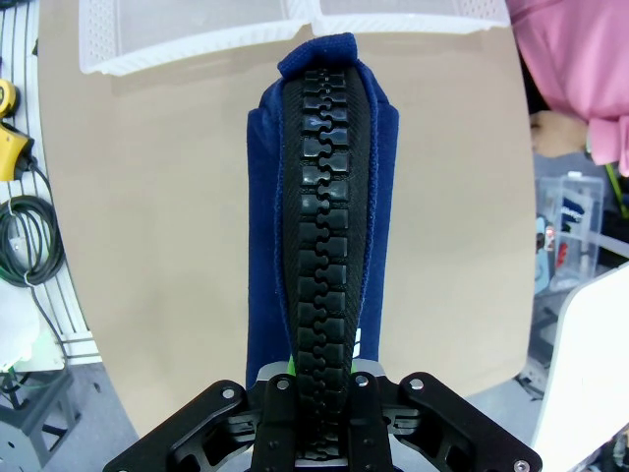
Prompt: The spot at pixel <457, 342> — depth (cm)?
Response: 45.1 cm

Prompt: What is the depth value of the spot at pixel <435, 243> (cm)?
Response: 41.1 cm

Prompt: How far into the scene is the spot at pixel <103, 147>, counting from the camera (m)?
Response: 0.329 m

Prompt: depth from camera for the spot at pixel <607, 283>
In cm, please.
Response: 49.9 cm

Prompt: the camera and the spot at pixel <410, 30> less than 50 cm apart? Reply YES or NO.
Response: YES

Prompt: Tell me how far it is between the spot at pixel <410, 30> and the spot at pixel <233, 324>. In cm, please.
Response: 39.2 cm

